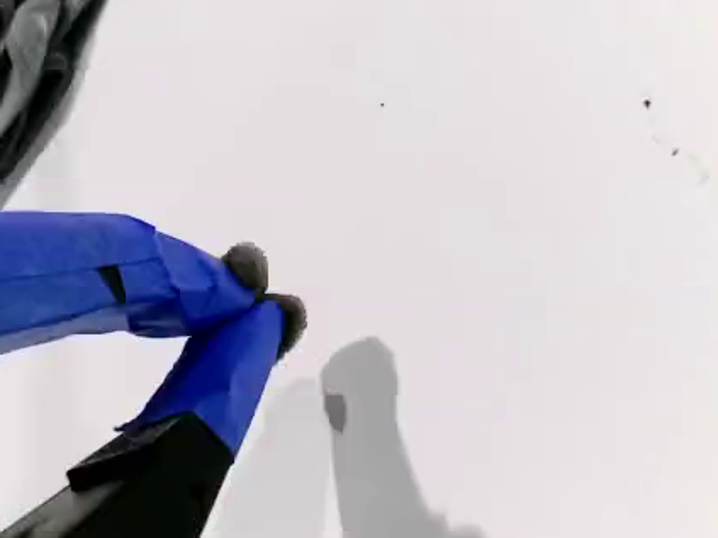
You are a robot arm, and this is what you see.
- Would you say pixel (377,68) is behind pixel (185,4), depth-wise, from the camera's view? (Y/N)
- N
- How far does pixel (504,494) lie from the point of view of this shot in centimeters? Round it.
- 14 cm
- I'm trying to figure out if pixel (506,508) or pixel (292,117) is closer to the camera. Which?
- Pixel (506,508)
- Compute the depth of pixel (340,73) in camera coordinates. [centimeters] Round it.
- 21 cm
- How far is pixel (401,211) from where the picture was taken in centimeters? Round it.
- 18 cm
